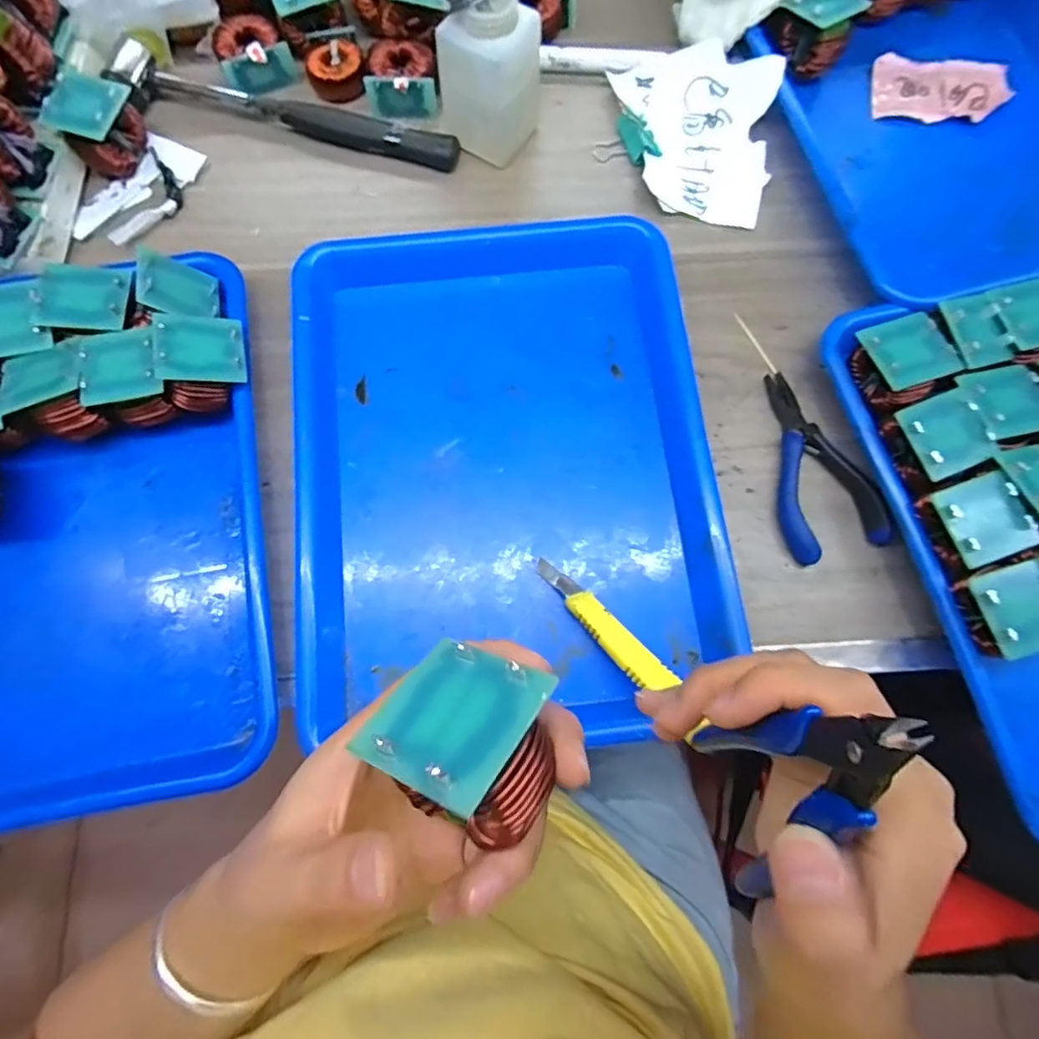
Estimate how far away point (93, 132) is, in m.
0.37
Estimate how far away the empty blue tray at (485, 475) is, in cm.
36.1
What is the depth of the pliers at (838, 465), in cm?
36.1
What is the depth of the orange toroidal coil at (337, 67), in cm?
43.2
